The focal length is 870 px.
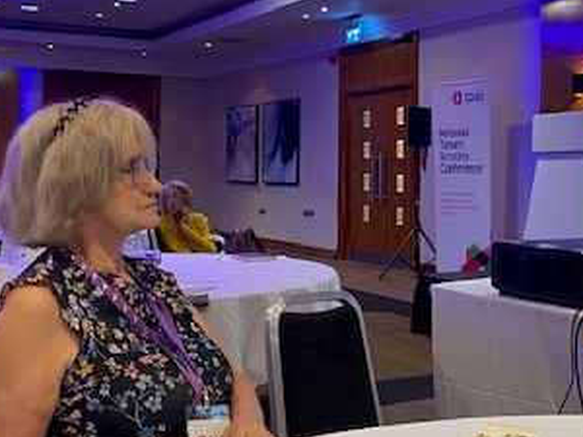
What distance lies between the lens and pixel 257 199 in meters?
14.2

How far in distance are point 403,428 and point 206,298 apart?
6.02ft

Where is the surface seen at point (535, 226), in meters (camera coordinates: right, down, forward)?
(1.89, 0.06, 6.62)

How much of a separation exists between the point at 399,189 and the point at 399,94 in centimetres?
118

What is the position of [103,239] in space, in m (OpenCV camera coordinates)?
(-0.34, 0.04, 1.69)

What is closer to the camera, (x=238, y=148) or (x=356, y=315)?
(x=356, y=315)

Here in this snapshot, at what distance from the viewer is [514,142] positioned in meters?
8.61

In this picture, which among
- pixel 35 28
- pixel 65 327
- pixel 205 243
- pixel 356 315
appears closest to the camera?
pixel 65 327

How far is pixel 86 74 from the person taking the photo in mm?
14882

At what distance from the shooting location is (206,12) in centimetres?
1178

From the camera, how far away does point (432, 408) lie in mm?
4481

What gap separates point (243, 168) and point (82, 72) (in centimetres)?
307

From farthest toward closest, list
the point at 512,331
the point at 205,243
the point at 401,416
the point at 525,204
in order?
the point at 525,204 → the point at 205,243 → the point at 401,416 → the point at 512,331

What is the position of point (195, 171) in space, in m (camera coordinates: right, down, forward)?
(-1.69, -0.85, 15.98)

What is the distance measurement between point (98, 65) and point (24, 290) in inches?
542

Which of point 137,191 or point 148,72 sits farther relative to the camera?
point 148,72

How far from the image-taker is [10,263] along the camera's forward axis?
435 cm

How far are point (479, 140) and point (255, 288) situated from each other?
5352mm

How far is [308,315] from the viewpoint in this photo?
207 cm

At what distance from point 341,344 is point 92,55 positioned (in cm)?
1323

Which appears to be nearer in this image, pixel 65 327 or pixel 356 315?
pixel 65 327

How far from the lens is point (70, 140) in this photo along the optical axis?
1663mm

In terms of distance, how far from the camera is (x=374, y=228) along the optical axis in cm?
1085
